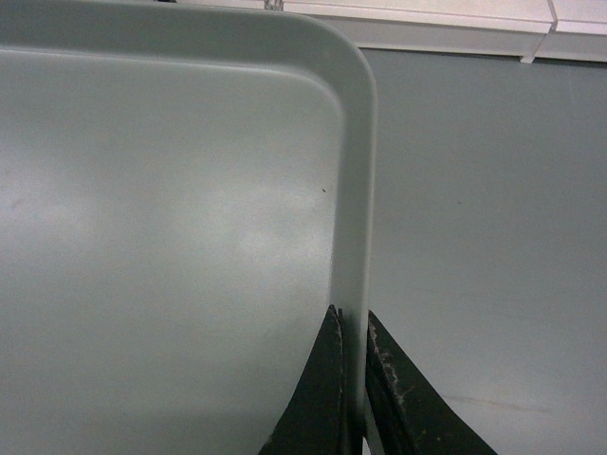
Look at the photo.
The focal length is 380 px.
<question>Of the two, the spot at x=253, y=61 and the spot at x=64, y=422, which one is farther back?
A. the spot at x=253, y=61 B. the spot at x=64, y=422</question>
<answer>A</answer>
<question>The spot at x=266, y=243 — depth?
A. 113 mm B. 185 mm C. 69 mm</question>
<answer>A</answer>
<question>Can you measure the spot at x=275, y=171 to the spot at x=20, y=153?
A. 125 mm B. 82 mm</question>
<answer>B</answer>
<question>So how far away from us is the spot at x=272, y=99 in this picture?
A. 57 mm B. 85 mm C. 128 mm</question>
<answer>C</answer>
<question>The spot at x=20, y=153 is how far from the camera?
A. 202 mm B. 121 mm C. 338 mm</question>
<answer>B</answer>
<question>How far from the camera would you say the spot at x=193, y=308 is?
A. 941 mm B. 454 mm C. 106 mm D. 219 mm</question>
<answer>C</answer>
